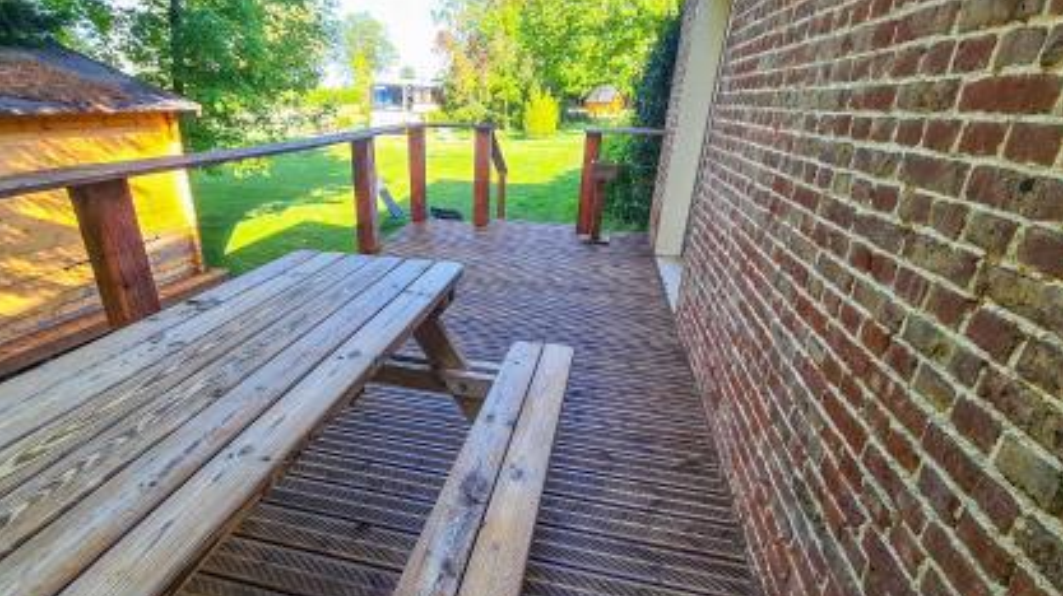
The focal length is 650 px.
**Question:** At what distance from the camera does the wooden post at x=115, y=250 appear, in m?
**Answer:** approximately 3.11 m

